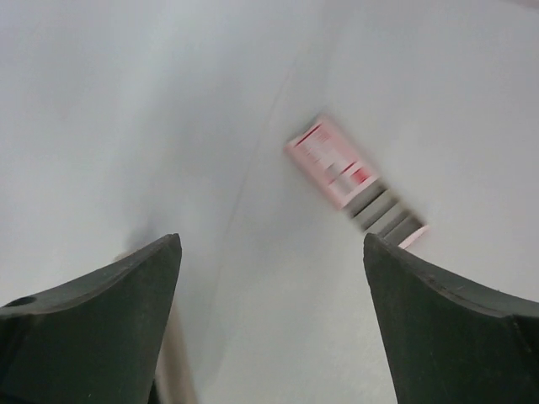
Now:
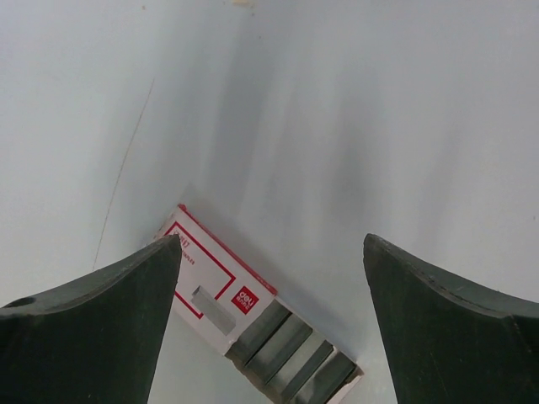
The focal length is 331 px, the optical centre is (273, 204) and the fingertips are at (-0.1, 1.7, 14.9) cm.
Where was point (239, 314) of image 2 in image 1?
[355, 184]
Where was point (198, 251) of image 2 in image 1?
[334, 143]
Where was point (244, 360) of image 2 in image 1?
[353, 214]
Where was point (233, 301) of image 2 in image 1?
[353, 176]
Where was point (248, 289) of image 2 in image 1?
[363, 170]
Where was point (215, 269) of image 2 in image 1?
[344, 155]
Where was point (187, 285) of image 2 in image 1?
[325, 161]
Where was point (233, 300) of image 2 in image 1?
[353, 175]
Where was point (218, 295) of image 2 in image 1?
[344, 170]
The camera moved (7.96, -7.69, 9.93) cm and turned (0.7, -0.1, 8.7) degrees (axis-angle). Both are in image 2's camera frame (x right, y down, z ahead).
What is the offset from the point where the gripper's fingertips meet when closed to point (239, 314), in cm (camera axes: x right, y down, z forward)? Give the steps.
In image 1: (355, 184)
Lens distortion: small
Without the rotation = (355, 184) rotated by (-0.7, 0.1, -8.7) degrees = (352, 176)
Parallax in y = 176 - 314 = -138 px
Pixels from centre = 176 - 204 = -28 px
Depth = (focal length * move down - pixels from centre * move ahead) / parallax = (331 * (-7.69) - (-28) * 9.93) / (-138) = (-2545.39 - (-278.04)) / (-138) = -2267.35 / (-138) = 16.4 cm
Right of the camera = (x - centre x) * depth / focal length = (239 - 273) * 16.4 / 331 = -1.7 cm
Down from the camera = (y - centre y) * depth / focal length = (314 - 204) * 16.4 / 331 = 5.5 cm
From the fingertips = (right, down, depth) - fingertips = (-1.7, 5.5, 16.4) - (-0.1, 1.7, 14.9) = (-1.6, 3.8, 1.5) cm
Between the fingers? no
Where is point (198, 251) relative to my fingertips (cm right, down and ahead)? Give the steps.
In image 1: (334, 143)
Lens distortion: small
Without the rotation = (334, 143) rotated by (-0.7, 0.1, -8.7) degrees = (325, 139)
Parallax in x = 325 - 198 = 127 px
Pixels from centre = 325 - 273 = 52 px
Depth = (focal length * move right - pixels from centre * move ahead) / parallax = (331 * 7.96 - 52 * 9.93) / 127 = (2634.76 - 516.36) / 127 = 2118.4 / 127 = 16.7 cm
Right of the camera = (x - centre x) * depth / focal length = (198 - 273) * 16.7 / 331 = -3.8 cm
Down from the camera = (y - centre y) * depth / focal length = (251 - 204) * 16.7 / 331 = 2.4 cm
From the fingertips = (right, down, depth) - fingertips = (-3.8, 2.4, 16.7) - (-0.1, 1.7, 14.9) = (-3.7, 0.7, 1.8) cm
Between the fingers? maybe
